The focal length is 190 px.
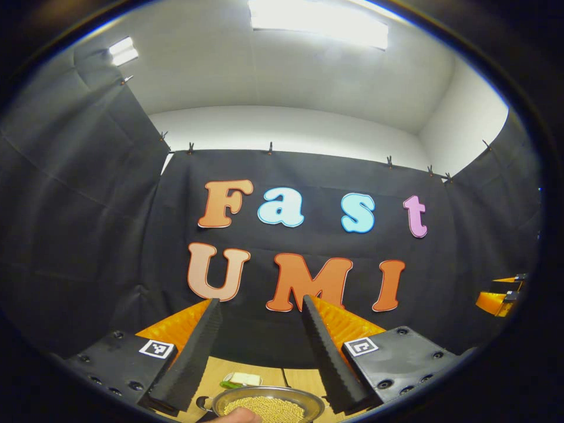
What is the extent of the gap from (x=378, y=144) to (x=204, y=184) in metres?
1.85

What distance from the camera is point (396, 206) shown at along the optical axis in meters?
0.84

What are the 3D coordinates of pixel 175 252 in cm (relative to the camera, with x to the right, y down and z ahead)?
(-52.0, 23.6, 78.7)

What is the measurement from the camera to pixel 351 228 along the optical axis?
31.78 inches

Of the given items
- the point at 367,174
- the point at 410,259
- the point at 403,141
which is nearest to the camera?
the point at 410,259

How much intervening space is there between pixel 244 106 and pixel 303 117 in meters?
0.77

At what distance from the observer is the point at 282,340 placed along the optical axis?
61.3 centimetres

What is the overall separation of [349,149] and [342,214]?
1.19m

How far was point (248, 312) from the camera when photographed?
2.194 ft

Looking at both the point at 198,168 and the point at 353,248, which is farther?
the point at 198,168

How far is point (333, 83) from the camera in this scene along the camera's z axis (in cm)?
154.6

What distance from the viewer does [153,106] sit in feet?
5.98

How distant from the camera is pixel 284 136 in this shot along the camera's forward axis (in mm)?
1744

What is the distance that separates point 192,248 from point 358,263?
2.514 feet

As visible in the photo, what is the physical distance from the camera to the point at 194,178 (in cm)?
99.4

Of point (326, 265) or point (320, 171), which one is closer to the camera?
point (326, 265)

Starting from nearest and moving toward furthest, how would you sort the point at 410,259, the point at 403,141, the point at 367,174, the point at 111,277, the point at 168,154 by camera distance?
1. the point at 111,277
2. the point at 410,259
3. the point at 367,174
4. the point at 168,154
5. the point at 403,141

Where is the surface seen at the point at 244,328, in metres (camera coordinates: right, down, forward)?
(-0.142, 0.570, 0.639)

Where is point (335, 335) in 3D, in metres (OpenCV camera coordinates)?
(0.035, 0.082, 0.084)

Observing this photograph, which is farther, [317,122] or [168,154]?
[317,122]

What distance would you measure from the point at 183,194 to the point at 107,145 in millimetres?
546

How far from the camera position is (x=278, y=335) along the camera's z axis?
62.4 centimetres

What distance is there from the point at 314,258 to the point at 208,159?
0.90 meters
